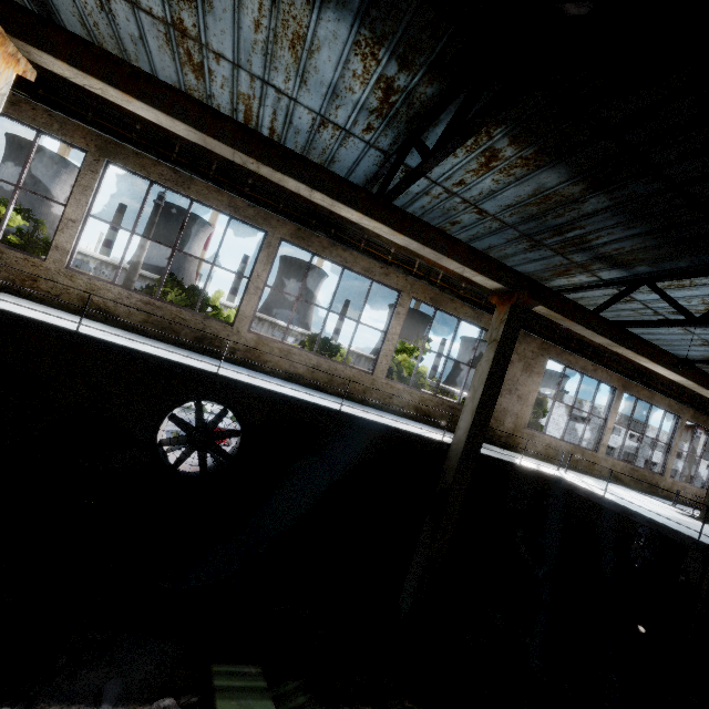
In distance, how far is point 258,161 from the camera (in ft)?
20.0

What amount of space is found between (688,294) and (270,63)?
36.1ft

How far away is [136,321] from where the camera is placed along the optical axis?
836 centimetres

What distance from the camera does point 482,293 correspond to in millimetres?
11242

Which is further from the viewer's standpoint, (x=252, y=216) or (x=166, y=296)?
(x=166, y=296)

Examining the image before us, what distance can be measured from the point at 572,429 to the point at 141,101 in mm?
56002

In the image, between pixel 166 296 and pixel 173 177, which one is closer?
pixel 173 177

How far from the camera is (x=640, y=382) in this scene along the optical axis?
1386 cm

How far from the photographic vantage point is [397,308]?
34.3 feet

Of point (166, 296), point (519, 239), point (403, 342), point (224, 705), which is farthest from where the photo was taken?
point (403, 342)

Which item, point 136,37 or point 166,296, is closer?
point 136,37

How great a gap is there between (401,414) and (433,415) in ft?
3.67

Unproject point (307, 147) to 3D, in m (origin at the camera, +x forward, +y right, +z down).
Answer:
(8.34, -1.11, -4.86)

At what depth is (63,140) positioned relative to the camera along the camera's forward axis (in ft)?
25.4

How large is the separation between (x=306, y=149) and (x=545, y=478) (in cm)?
1042

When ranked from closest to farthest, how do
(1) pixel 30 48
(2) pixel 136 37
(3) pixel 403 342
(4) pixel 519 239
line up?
1. (1) pixel 30 48
2. (2) pixel 136 37
3. (4) pixel 519 239
4. (3) pixel 403 342

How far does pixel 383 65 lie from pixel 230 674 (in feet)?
30.0

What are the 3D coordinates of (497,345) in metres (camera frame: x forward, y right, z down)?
(7.95, 3.22, -0.21)

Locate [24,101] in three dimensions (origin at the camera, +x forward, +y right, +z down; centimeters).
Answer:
(743, -691, -531)

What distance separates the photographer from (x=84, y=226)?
7.97 metres

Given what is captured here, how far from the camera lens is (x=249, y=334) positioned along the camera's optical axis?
919 cm

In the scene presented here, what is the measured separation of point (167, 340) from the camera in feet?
28.2

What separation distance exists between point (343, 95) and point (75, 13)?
208 inches
